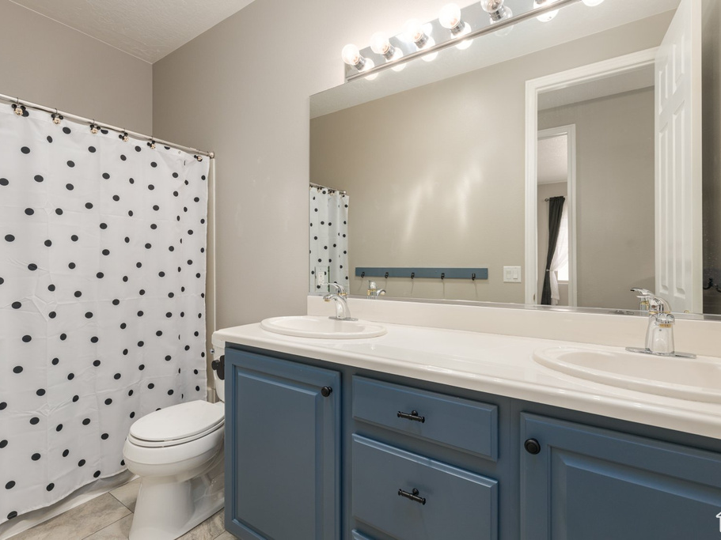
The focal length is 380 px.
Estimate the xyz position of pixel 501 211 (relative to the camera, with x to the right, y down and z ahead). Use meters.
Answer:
(0.53, -0.22, 1.44)

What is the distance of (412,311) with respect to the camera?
1631 mm

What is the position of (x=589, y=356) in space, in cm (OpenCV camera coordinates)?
(65, 25, 110)

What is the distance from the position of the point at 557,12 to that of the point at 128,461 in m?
2.32

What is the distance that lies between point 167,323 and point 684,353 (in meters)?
2.23

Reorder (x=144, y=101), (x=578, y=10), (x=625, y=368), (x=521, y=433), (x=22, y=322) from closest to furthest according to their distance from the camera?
(x=521, y=433) → (x=625, y=368) → (x=578, y=10) → (x=22, y=322) → (x=144, y=101)

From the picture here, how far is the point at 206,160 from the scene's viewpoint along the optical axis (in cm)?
229

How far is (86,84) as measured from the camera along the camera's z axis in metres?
2.36

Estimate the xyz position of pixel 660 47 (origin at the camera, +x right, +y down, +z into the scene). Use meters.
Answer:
(0.91, -0.68, 1.20)

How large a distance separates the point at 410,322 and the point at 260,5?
1.95 metres

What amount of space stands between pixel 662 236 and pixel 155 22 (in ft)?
9.18

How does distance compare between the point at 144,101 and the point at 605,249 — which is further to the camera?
the point at 144,101

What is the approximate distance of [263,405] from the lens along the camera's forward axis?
138 cm

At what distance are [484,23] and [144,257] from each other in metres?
1.92

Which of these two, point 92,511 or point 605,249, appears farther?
point 92,511

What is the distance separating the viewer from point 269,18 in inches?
81.5

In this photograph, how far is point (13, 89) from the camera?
204 cm

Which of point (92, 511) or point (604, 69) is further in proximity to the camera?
point (92, 511)

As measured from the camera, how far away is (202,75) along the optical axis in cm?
242

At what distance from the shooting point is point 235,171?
7.33 ft

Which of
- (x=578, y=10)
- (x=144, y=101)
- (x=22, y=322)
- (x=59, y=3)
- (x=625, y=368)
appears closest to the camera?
(x=625, y=368)

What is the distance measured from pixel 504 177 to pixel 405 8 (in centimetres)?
88

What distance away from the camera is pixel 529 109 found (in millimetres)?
1391
